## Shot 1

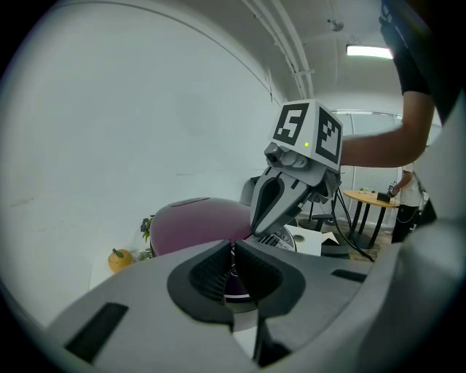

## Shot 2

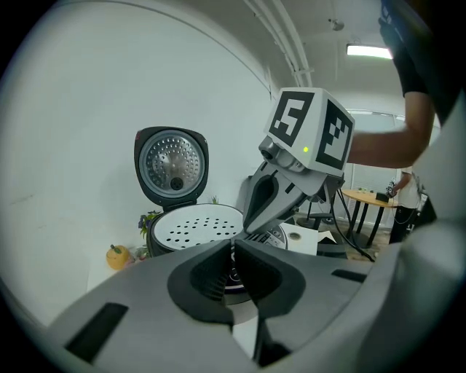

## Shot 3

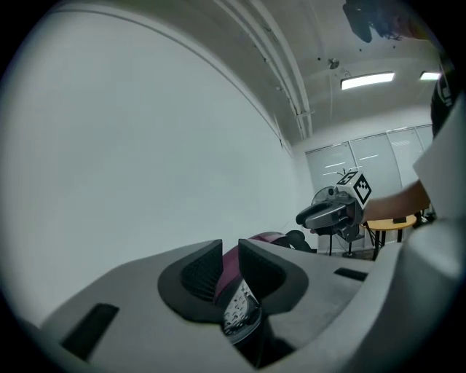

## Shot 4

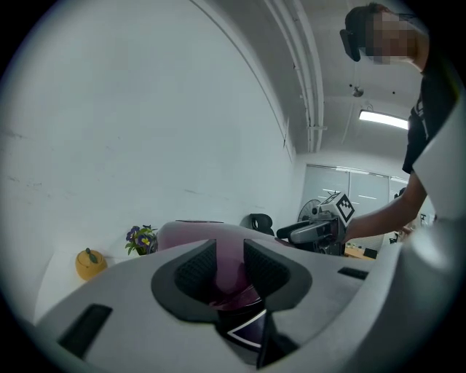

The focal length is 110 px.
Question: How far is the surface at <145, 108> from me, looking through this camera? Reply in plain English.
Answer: The camera sees the surface at <145, 108> at a depth of 10.7 inches.

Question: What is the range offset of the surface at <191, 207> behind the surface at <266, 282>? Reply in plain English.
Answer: Depth-wise, the surface at <191, 207> exceeds the surface at <266, 282> by 16.6 inches.

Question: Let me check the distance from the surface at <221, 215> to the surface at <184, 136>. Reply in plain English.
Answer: The 3D distance between the surface at <221, 215> and the surface at <184, 136> comes to 19.0 inches.

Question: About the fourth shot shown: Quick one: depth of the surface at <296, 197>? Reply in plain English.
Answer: The range from the camera to the surface at <296, 197> is 95.7 inches.

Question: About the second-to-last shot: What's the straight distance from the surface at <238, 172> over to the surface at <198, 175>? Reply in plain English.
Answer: The real-world distance between the surface at <238, 172> and the surface at <198, 175> is approximately 8.6 inches.

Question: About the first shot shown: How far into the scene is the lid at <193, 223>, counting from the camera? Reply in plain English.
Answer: The lid at <193, 223> is at a depth of 6.8 inches.

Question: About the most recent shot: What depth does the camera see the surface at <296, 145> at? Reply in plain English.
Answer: Seen from the camera, the surface at <296, 145> lies at a depth of 104.0 inches.

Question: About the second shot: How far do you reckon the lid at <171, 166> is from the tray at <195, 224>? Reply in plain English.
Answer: The distance of the lid at <171, 166> from the tray at <195, 224> is about 8.0 inches.

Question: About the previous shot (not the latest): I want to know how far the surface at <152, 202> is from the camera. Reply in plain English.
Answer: The camera is separated from the surface at <152, 202> by 8.4 inches.

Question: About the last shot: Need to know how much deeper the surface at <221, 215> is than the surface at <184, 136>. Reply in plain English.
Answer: Relative to the surface at <184, 136>, the surface at <221, 215> is further back by 10.0 inches.

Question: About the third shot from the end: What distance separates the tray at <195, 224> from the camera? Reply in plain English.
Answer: The tray at <195, 224> has a depth from the camera of 12.9 inches.

